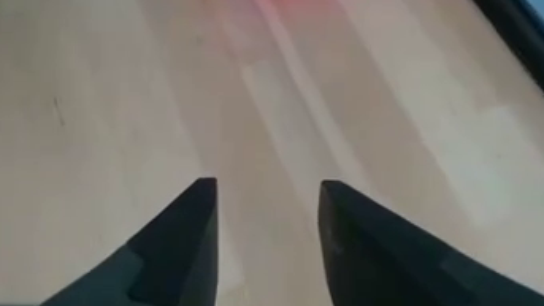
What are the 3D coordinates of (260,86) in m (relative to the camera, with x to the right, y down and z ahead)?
(-0.008, -0.045, 0.347)

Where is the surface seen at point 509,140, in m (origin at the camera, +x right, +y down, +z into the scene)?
(0.154, -0.009, 0.355)

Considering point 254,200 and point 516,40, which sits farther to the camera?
point 516,40

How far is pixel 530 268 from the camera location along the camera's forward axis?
319mm

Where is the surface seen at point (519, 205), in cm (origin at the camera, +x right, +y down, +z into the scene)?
(15.0, 3.1, 33.5)

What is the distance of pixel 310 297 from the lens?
29.3cm

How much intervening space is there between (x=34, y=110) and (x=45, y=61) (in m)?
0.04

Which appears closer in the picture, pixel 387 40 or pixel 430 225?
pixel 430 225

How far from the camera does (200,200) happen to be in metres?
0.10

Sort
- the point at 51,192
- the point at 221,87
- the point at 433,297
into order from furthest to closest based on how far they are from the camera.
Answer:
the point at 221,87 → the point at 51,192 → the point at 433,297

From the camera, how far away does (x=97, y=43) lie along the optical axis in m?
0.34

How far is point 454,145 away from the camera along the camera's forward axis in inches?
13.67

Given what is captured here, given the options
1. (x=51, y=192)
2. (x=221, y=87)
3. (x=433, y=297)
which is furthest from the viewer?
(x=221, y=87)

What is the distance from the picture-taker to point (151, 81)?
33.7 cm

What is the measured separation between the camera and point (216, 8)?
0.37 metres

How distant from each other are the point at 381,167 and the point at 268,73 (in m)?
0.10

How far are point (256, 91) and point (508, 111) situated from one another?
171mm

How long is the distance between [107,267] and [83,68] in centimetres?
29.5

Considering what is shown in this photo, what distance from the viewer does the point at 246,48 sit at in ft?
1.18

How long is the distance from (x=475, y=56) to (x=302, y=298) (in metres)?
0.22

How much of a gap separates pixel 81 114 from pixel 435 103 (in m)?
0.23

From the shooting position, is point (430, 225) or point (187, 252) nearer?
point (187, 252)

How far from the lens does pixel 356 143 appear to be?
13.31 inches
